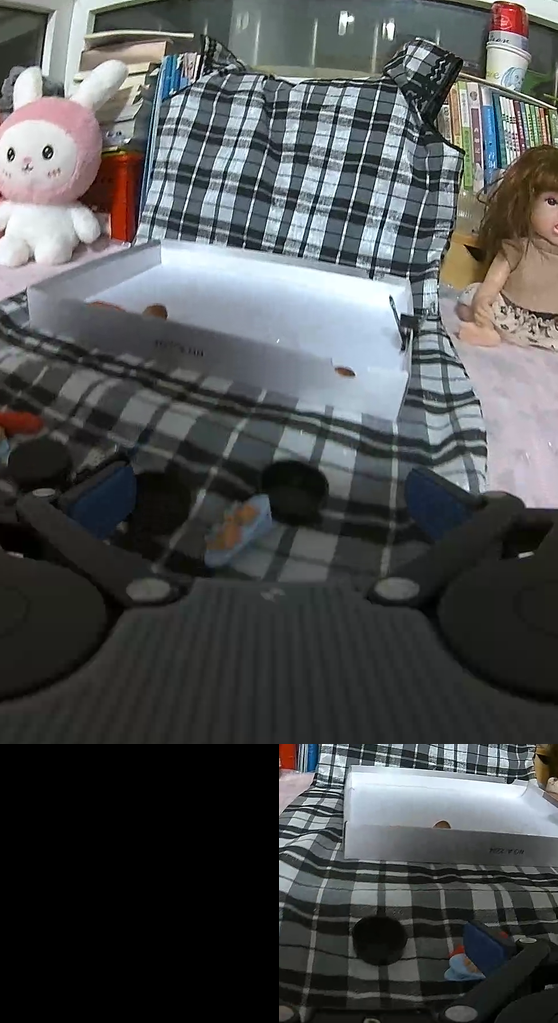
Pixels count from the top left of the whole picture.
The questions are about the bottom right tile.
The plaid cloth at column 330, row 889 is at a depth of 232 mm.
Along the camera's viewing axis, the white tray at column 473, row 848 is 286 mm out.
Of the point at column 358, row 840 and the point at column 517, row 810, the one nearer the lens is the point at column 358, row 840.
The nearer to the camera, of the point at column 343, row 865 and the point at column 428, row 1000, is the point at column 428, row 1000.
